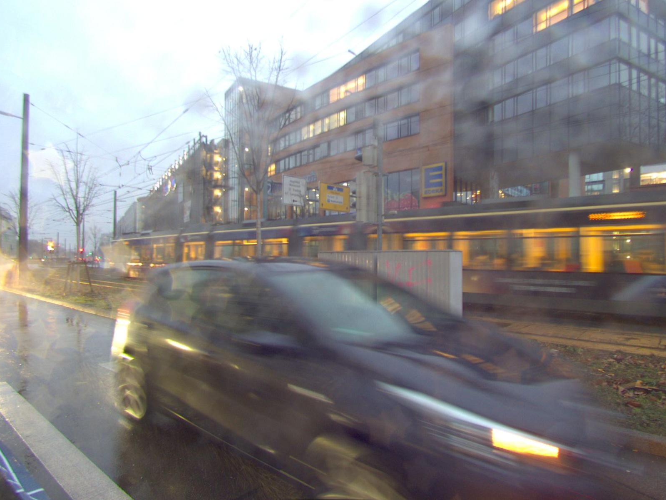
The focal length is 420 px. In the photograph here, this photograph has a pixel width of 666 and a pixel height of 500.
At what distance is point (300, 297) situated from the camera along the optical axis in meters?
4.29

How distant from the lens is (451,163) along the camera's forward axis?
128ft

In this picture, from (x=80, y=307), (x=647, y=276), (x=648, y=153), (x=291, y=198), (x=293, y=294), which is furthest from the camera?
(x=648, y=153)

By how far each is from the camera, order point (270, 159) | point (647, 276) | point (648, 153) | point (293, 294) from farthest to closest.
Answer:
point (648, 153) > point (647, 276) > point (270, 159) > point (293, 294)

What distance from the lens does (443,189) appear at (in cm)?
3893

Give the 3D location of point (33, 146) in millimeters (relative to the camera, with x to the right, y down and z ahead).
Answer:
(-15669, -5244, 21612)

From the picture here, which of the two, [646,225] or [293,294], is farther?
[646,225]

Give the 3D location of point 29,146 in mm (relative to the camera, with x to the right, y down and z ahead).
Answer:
(-15840, -5257, 21577)

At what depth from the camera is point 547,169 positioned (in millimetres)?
39421

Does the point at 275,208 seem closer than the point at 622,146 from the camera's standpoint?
No

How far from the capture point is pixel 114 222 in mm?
51530

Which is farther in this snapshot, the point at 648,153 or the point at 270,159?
the point at 648,153

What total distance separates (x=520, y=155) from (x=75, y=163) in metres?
33.0

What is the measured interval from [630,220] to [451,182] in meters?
29.3

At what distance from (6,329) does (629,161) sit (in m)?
43.9

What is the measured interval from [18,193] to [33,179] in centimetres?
373

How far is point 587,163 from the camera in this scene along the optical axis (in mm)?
37494

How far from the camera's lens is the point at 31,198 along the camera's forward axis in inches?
948

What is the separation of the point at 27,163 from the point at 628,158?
43.3m

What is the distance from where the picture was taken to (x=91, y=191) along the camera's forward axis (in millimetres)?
16355

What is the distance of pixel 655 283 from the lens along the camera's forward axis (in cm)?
995

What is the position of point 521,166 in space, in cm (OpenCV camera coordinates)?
(1742, -745, 3853)

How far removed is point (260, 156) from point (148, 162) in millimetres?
15526
